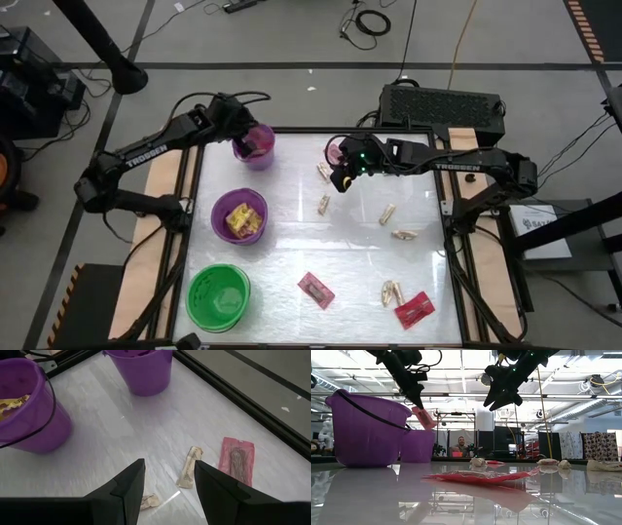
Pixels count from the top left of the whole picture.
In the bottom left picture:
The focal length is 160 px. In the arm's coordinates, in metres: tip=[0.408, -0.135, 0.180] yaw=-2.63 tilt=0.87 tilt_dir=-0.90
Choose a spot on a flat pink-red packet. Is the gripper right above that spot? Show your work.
Flat pink-red packet: pixel (237, 459)
Where the gripper would land: (182, 500)
Error right in the picture ~ 0.102 m
Error up in the picture ~ 0.065 m
Picture right, in the arm's axes = (cos(yaw), sin(yaw)) = (cos(-2.63), sin(-2.63)) = (-0.872, -0.490)
Picture up, in the arm's axes = (-sin(yaw), cos(yaw)) = (0.490, -0.872)
Move = error right * picture right + error up * picture up = 0.102 * (-0.872, -0.490) + 0.065 * (0.490, -0.872) = (-0.057, -0.107) m
Target = tip + move = (0.408, -0.135) + (-0.057, -0.107) = (0.351, -0.242) m
Length of the move = sqrt((-0.057)**2 + (-0.107)**2) = 0.121 m
Lined up (within 0.02 m)? 0.121 >= 0.02, so no
